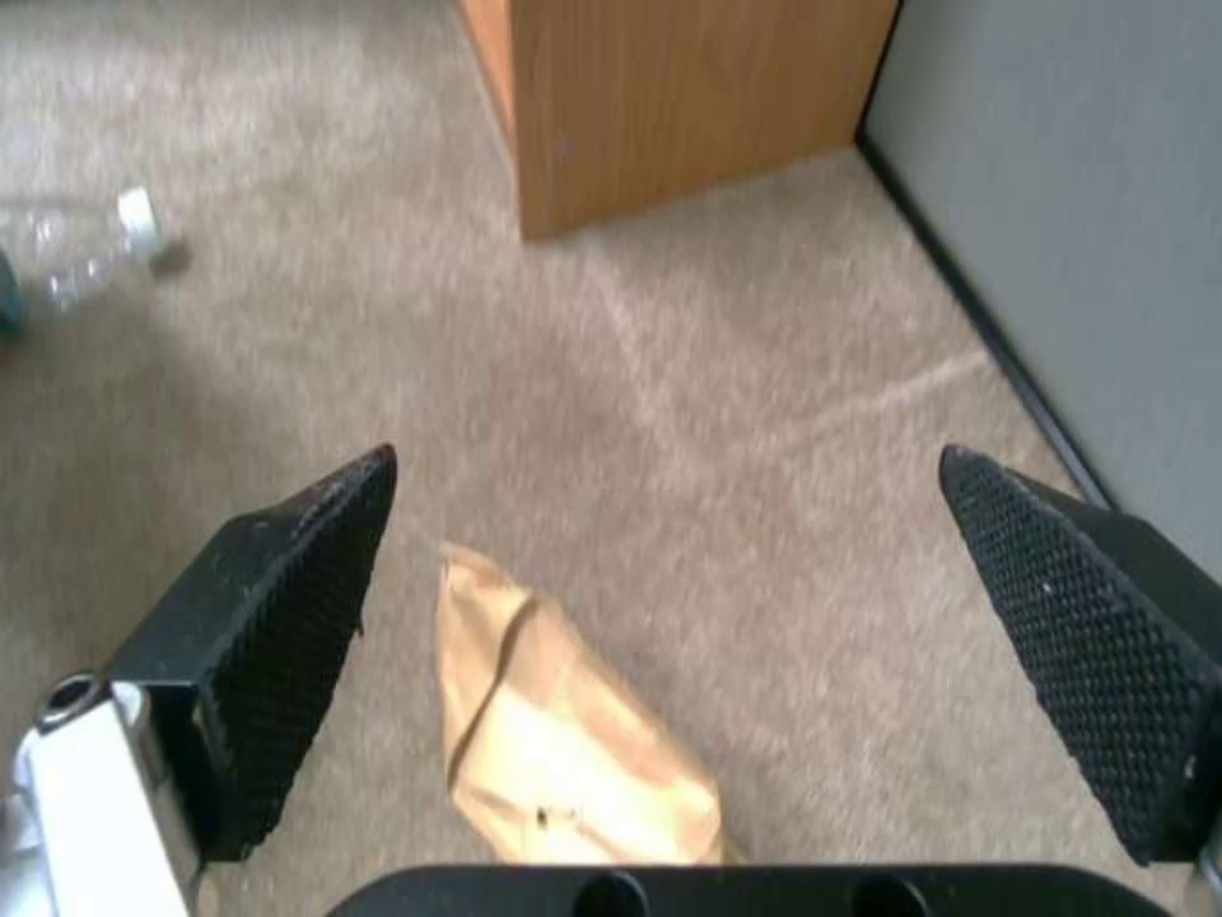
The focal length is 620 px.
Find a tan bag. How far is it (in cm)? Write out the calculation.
Pixel: (567, 772)
Edge pixels: (464, 812), (615, 675)
Apparent size = √((615 - 464)² + (812 - 675)²) = 204 px
Real size ≈ 10.6 cm
Depth = focal length × real size / apparent size = 620 × 10.6 / 204 = 32.2 cm
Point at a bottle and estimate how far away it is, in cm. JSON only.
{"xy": [65, 250], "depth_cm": 49.1}
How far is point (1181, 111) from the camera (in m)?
0.350
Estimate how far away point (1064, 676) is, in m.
0.088
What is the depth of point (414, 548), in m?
0.398
